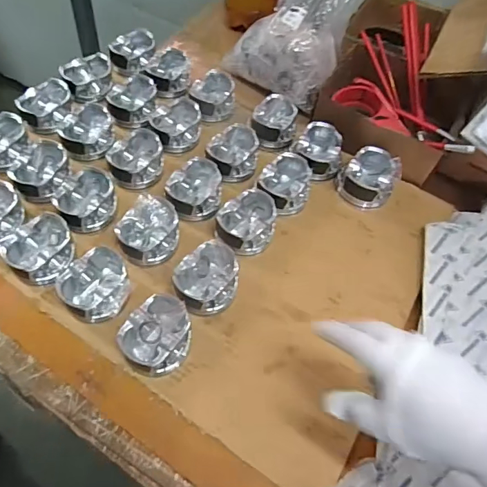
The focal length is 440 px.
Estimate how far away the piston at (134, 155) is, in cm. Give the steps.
Endpoints: (137, 129), (137, 190)
Actual size ≈ 9.1 cm
Size in the image = 190 − 129 = 61 px
Depth = focal length × actual size ÷ size in the image = 440 × 9.1 ÷ 61 = 65.6 cm
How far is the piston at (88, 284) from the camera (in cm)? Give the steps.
Endpoints: (67, 307), (121, 255)
Actual size ≈ 9.0 cm
Size in the image = √((121 − 67)² + (307 − 255)²) = 75 px
Depth = focal length × actual size ÷ size in the image = 440 × 9.0 ÷ 75 = 52.8 cm
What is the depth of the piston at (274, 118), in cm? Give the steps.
Endpoints: (274, 93), (274, 150)
Actual size ≈ 9.3 cm
Size in the image = 150 − 93 = 57 px
Depth = focal length × actual size ÷ size in the image = 440 × 9.3 ÷ 57 = 71.8 cm
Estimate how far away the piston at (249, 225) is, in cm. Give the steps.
Endpoints: (247, 189), (247, 255)
Actual size ≈ 8.9 cm
Size in the image = 255 − 189 = 66 px
Depth = focal length × actual size ÷ size in the image = 440 × 8.9 ÷ 66 = 59.3 cm
